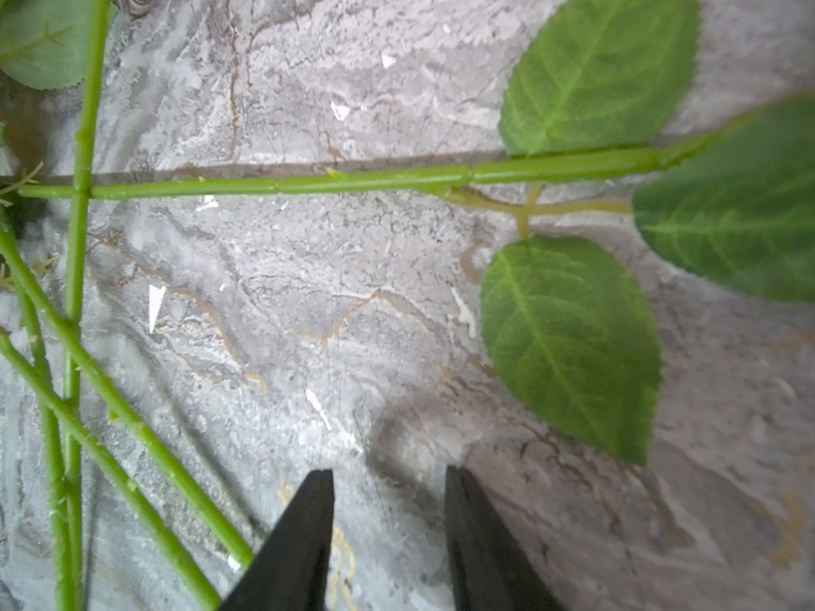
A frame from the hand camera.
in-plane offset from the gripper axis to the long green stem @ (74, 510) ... 13.8 centimetres left, 6.5 centimetres down
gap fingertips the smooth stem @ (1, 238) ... 19.8 centimetres
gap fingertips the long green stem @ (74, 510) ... 15.6 centimetres
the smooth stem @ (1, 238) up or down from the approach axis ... up
